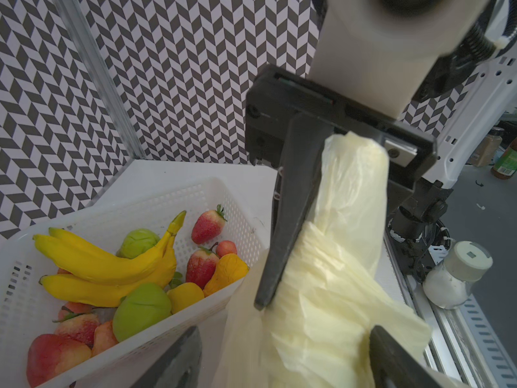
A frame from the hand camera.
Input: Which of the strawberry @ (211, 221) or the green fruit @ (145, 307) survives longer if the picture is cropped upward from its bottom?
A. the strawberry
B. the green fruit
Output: A. the strawberry
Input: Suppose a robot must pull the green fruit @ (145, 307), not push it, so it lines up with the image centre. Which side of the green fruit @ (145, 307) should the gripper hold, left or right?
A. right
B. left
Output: A. right
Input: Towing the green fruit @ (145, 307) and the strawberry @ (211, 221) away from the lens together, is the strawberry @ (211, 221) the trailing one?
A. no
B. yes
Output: A. no
